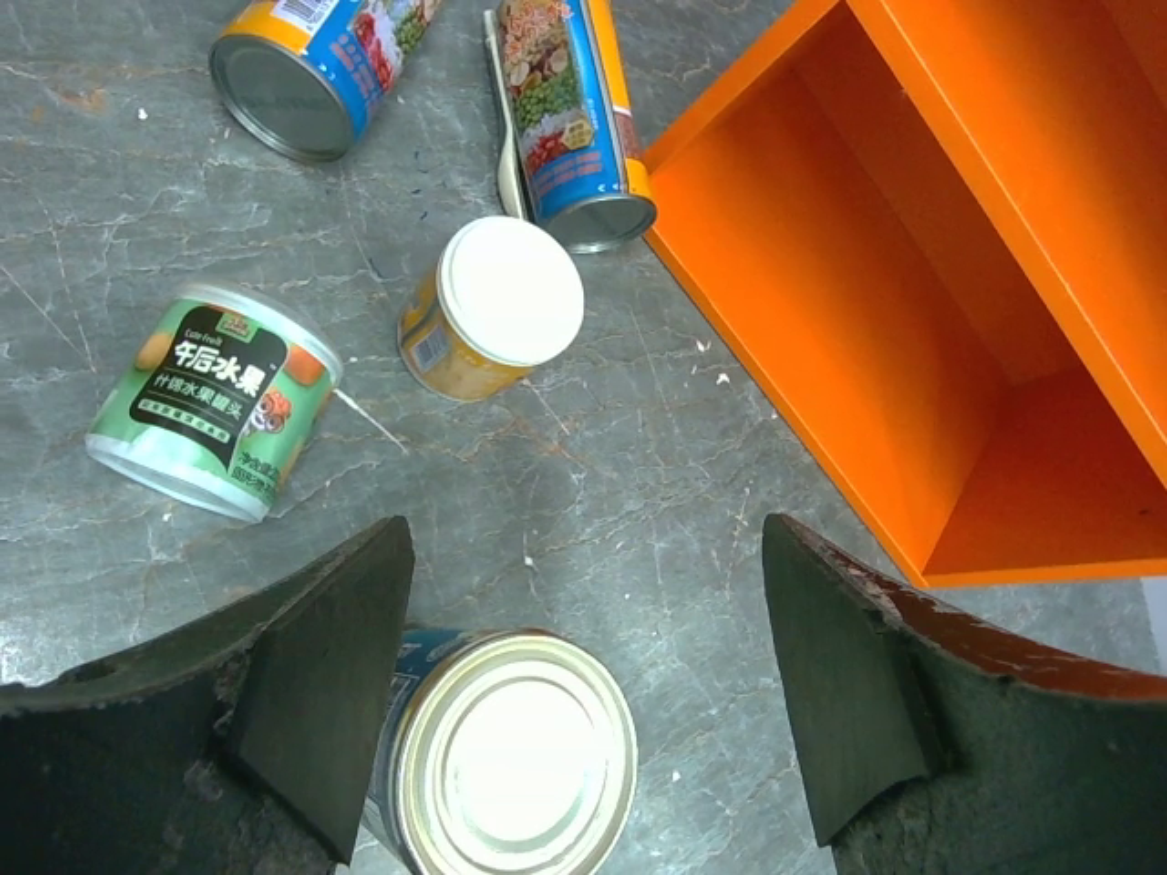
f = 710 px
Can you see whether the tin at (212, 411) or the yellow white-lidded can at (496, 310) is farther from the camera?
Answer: The yellow white-lidded can.
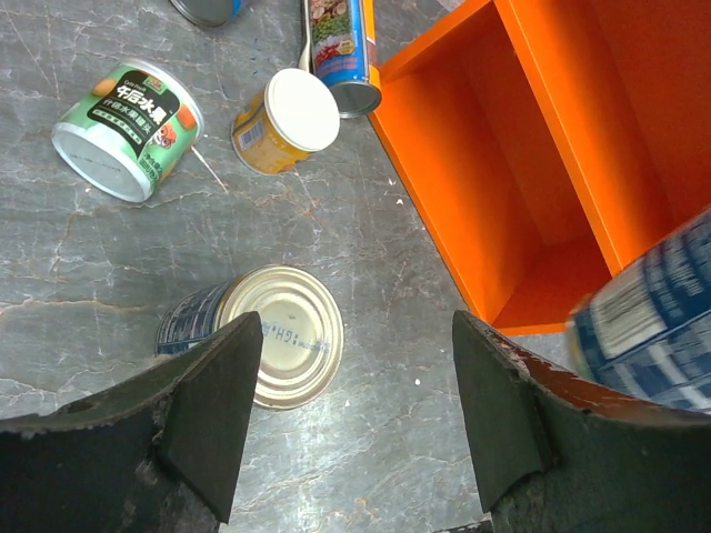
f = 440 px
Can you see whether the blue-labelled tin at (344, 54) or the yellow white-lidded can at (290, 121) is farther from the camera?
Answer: The blue-labelled tin.
